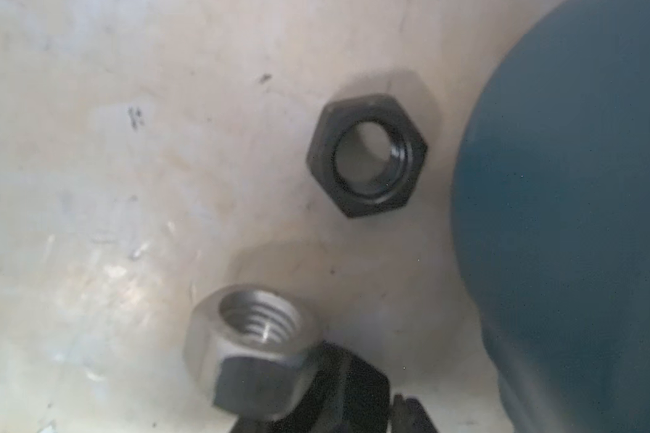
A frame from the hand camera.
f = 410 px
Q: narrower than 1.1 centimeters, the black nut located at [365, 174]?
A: No.
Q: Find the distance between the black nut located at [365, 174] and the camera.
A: Roughly 9.0 centimeters.
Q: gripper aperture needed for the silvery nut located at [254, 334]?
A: Roughly 2.6 centimeters.
